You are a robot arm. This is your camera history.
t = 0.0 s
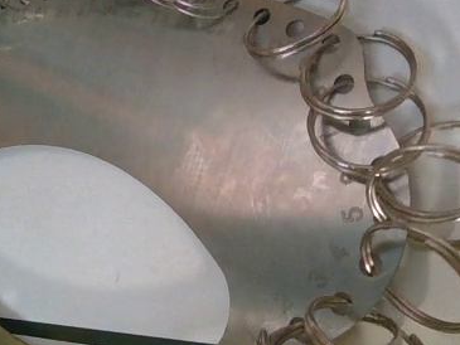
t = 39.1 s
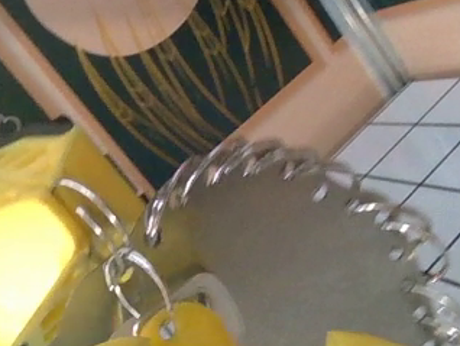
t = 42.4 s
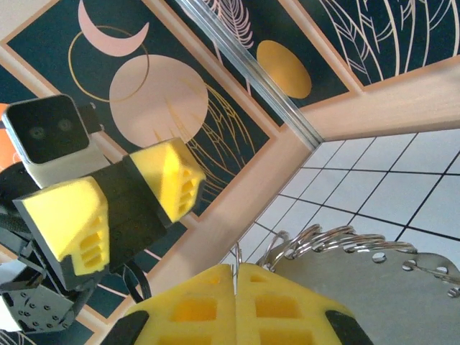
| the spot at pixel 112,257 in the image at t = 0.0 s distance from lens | 0.124 m. |
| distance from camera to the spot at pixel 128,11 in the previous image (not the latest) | 0.749 m. |
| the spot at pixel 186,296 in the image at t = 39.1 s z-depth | 0.129 m. |
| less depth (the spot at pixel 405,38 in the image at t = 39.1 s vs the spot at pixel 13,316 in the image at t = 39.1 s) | The spot at pixel 13,316 in the image at t = 39.1 s. |
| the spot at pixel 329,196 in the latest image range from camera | 0.591 m. |
